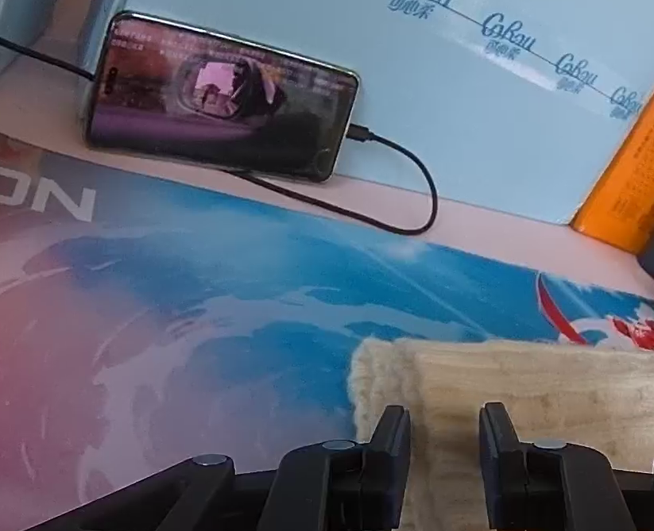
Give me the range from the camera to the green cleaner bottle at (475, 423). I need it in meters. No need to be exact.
No green cleaner bottle in view
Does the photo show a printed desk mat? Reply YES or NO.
YES
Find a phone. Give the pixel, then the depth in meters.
(222, 98), 0.33 metres
